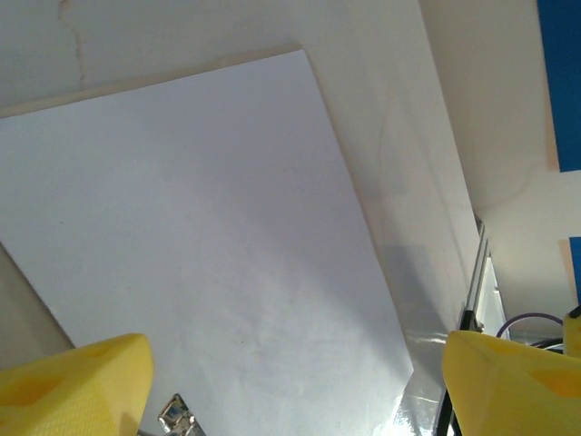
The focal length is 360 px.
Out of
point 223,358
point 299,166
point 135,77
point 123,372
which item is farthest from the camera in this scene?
point 299,166

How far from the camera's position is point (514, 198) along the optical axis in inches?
24.12

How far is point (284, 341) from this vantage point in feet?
0.683

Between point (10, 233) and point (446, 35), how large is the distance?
598 mm

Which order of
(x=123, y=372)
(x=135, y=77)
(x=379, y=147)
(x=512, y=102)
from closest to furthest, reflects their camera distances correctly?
(x=123, y=372)
(x=135, y=77)
(x=379, y=147)
(x=512, y=102)

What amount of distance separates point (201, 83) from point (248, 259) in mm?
94

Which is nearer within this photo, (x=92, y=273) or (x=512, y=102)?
(x=92, y=273)

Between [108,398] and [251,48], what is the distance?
0.638 ft

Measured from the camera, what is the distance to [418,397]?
35.4 cm

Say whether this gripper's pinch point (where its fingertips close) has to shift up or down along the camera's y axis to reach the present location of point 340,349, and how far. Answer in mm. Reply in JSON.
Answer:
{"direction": "down", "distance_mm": 59}

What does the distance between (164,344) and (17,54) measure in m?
0.119

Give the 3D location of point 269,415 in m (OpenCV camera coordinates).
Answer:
(-0.012, 0.108, 0.193)

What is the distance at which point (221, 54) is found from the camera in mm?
191

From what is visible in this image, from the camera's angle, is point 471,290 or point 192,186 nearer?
point 192,186

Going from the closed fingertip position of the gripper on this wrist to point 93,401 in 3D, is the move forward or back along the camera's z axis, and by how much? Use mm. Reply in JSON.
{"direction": "back", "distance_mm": 24}

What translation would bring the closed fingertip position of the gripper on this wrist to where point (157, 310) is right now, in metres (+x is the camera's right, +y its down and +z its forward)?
(-0.057, 0.004, 0.055)

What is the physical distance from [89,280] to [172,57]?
0.106m

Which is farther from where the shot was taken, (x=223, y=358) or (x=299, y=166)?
(x=299, y=166)

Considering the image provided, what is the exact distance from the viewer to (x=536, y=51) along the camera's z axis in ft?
1.613

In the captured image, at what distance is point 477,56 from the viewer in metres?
0.527

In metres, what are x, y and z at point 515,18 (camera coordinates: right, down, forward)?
(0.307, -0.272, 0.484)

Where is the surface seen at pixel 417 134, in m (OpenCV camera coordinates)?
(0.150, -0.098, 0.422)

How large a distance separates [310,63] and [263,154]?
0.095 meters

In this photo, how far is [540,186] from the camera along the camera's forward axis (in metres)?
0.583

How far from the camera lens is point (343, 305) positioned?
0.262 m

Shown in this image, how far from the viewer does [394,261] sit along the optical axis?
337mm

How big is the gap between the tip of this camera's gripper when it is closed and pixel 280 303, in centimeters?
11.6
